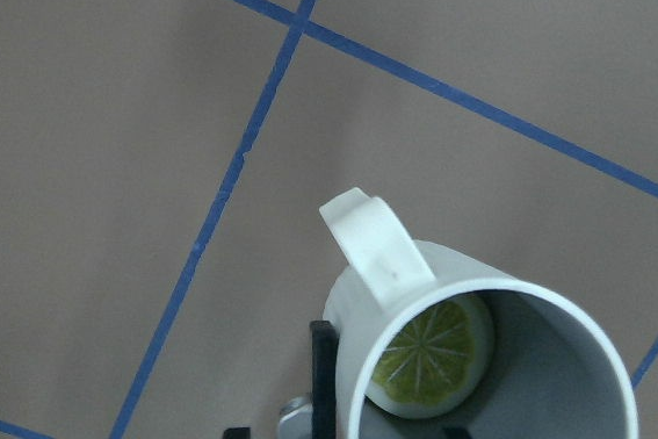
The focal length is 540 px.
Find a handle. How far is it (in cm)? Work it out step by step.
Position in the image: (375, 244)
Edges: (348, 262), (403, 227)
Apparent size = √((403 - 348)² + (262 - 227)²) = 65 px
Physical size ≈ 2.2 cm
Depth = focal length · physical size / apparent size = 540 · 2.2 / 65 = 18.3 cm
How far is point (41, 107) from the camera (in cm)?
38.4
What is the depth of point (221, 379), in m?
0.44
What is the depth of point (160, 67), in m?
0.38
